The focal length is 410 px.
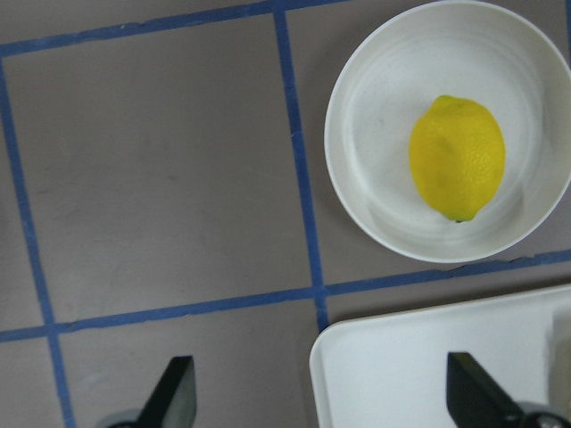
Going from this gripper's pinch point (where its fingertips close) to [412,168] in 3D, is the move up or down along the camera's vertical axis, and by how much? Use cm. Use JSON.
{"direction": "up", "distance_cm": 9.3}

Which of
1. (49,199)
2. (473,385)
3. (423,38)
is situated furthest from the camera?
(49,199)

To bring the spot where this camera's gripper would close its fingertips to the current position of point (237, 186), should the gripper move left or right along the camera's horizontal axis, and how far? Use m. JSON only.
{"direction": "left", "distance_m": 0.053}

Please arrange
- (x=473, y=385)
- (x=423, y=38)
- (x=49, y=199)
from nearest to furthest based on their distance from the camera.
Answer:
(x=473, y=385) < (x=423, y=38) < (x=49, y=199)

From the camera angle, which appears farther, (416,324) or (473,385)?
(416,324)

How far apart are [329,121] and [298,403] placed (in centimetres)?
24.8

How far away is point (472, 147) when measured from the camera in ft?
0.913

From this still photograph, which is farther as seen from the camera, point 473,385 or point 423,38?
point 423,38

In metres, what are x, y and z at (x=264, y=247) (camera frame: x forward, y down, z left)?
(0.355, 0.027, 0.019)

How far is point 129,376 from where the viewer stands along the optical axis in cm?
37.0

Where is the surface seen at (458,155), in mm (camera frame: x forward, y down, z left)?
(280, -41, -116)

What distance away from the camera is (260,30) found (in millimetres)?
333

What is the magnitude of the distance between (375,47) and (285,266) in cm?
19.0

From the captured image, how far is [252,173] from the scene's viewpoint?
1.140 feet

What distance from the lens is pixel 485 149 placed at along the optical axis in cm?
27.9

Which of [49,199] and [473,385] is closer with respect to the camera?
[473,385]

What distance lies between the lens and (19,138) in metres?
0.345

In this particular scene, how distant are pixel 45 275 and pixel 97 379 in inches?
4.11

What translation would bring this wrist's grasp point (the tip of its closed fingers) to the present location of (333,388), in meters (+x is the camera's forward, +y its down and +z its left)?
(0.203, 0.094, -0.029)

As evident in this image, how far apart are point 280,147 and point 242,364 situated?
19.3 cm

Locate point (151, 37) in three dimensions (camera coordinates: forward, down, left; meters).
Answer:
(0.334, -0.144, 0.109)

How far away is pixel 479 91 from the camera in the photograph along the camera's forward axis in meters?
0.334

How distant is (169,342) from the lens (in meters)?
0.366

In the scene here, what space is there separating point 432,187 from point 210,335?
8.80 inches

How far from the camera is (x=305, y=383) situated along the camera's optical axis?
0.369 metres

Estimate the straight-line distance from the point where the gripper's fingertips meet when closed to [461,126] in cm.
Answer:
19.9

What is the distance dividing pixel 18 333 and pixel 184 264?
163 millimetres
